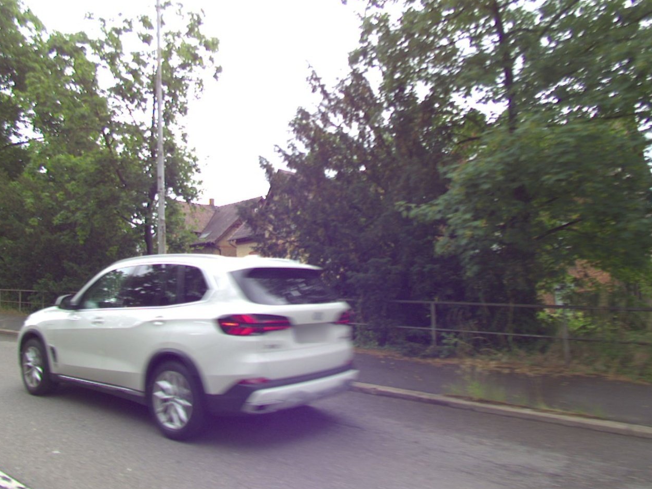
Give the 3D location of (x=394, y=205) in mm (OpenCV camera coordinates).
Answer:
(1214, -684, 9547)

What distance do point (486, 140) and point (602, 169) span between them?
183 cm

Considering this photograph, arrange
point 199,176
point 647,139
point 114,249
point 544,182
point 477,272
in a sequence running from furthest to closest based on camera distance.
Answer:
point 114,249 → point 199,176 → point 477,272 → point 544,182 → point 647,139

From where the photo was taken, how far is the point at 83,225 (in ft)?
57.8

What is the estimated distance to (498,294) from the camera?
9020 millimetres

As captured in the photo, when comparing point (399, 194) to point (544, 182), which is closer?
point (544, 182)

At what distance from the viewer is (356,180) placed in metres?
10.3

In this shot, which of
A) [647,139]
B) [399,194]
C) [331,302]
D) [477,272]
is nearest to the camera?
[331,302]

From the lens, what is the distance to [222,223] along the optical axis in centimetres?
5119

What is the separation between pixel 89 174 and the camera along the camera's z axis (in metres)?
17.6

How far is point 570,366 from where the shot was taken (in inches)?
311

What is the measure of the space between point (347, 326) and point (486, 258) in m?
6.17

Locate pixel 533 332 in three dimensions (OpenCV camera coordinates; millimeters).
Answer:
(3579, 1498, 9399)

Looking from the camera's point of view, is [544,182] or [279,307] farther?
[544,182]

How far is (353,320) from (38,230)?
60.2ft

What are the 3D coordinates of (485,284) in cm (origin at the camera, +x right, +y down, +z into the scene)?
(254, 64, 866)

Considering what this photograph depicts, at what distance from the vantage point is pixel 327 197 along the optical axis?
33.6ft

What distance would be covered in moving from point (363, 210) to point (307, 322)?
695 cm

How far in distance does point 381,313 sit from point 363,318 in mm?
235

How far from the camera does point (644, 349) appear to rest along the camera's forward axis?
293 inches

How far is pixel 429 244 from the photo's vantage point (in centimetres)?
976

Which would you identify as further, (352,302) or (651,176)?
(651,176)

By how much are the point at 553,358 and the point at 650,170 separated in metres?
2.91
